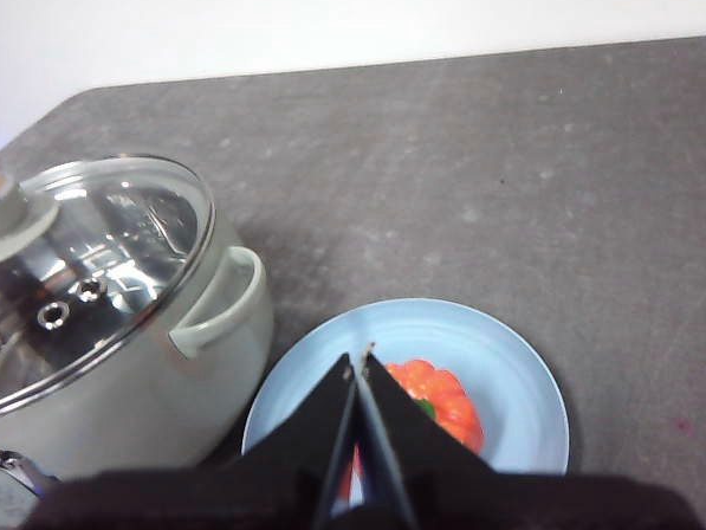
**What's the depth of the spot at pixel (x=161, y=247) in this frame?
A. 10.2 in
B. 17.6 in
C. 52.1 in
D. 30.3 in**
B

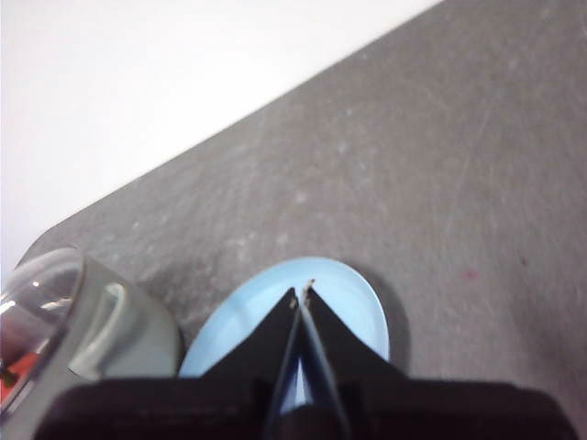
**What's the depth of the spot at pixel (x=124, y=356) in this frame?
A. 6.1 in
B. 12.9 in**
B

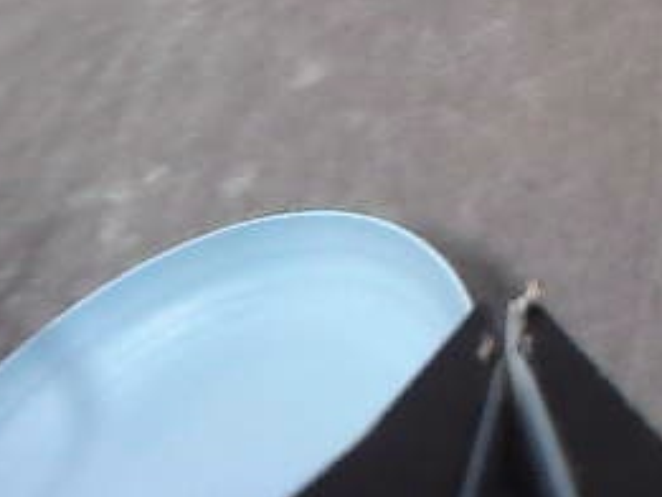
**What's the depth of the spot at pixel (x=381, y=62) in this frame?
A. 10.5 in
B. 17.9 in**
B

